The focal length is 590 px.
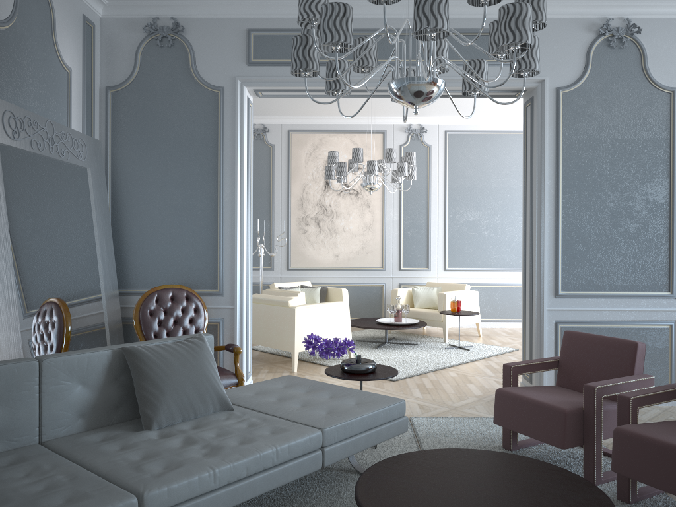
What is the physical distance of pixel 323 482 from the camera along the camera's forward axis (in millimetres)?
2679

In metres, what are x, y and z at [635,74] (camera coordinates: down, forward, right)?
(-1.15, 4.01, 2.04)

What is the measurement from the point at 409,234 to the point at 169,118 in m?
4.25

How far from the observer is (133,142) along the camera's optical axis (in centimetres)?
405

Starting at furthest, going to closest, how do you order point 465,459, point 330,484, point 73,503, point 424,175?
point 424,175, point 330,484, point 465,459, point 73,503

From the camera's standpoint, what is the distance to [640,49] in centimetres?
401

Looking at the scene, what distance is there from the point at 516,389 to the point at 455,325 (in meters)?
3.62

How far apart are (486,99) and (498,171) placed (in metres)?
1.29

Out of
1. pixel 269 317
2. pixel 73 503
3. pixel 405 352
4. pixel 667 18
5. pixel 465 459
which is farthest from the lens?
pixel 405 352

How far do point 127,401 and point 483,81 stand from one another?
206cm

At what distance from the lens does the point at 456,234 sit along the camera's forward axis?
25.1 ft

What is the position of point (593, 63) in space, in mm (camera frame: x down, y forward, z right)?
(-1237, 4019, 1752)

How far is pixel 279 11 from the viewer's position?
4029mm

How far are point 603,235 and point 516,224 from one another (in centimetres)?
368

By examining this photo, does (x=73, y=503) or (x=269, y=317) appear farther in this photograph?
(x=269, y=317)

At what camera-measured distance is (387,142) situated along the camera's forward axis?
25.2 ft

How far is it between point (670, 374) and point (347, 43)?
3.41m

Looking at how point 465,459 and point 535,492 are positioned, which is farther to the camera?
point 465,459

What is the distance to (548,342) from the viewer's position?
4023mm

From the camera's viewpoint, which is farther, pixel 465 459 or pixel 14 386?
pixel 465 459

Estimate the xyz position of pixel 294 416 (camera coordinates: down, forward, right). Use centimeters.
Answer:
(74, 249, -19)

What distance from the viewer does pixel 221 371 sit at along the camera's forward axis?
11.8ft

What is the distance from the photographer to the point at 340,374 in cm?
318
